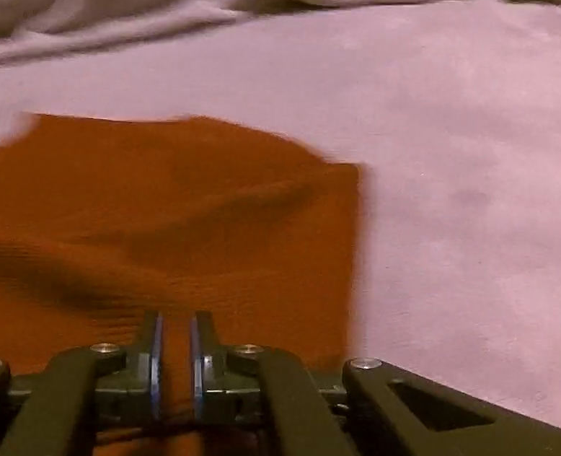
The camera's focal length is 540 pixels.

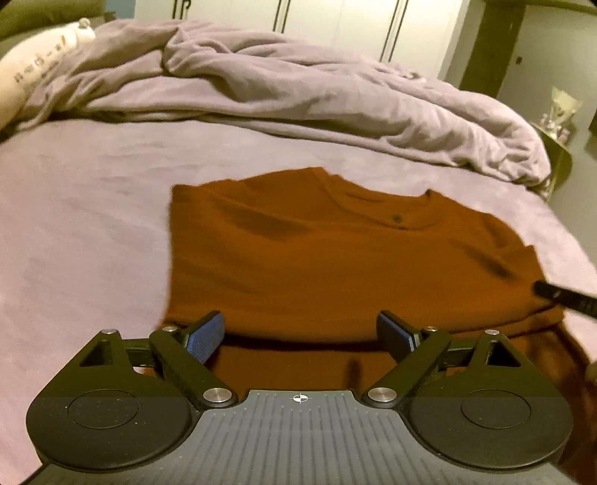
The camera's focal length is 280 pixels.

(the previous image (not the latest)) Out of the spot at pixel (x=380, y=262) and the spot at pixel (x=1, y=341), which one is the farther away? the spot at pixel (x=380, y=262)
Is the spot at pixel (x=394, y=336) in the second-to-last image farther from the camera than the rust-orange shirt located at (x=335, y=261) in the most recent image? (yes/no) no
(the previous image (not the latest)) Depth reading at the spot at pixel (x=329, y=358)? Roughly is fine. 0.17m
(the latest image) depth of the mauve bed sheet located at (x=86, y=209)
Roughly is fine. 0.23m
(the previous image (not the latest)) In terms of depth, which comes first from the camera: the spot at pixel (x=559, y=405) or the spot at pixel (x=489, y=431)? the spot at pixel (x=489, y=431)
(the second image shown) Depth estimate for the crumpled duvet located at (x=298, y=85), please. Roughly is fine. 0.44m
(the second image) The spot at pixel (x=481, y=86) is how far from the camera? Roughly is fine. 2.37m
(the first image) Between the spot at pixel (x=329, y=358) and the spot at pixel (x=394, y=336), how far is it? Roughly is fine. 0.04m
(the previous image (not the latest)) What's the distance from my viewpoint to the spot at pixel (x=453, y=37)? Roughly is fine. 0.41m
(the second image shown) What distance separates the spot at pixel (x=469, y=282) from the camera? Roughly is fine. 0.25m
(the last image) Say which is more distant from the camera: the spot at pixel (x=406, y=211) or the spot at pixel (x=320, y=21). the spot at pixel (x=320, y=21)
